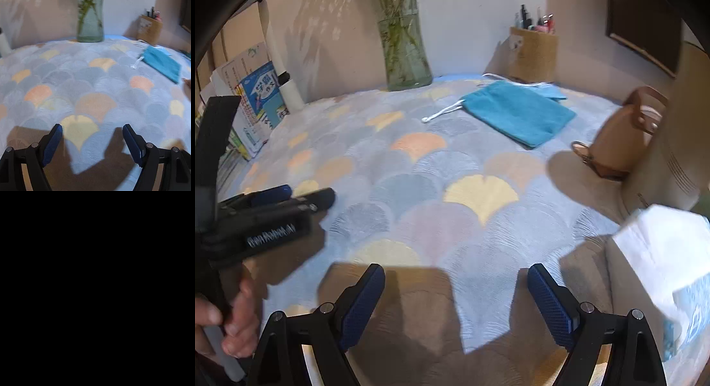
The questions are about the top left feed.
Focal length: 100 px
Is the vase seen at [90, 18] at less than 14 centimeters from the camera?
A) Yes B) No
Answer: B)
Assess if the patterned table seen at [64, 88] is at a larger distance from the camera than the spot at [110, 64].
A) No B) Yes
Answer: A)
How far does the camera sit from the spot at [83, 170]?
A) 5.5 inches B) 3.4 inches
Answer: B)
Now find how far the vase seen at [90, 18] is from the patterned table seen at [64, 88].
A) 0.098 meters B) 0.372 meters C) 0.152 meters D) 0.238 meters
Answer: D)
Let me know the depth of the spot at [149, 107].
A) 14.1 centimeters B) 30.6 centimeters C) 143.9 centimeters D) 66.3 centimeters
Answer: A)
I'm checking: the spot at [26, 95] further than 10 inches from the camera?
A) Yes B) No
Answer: B)
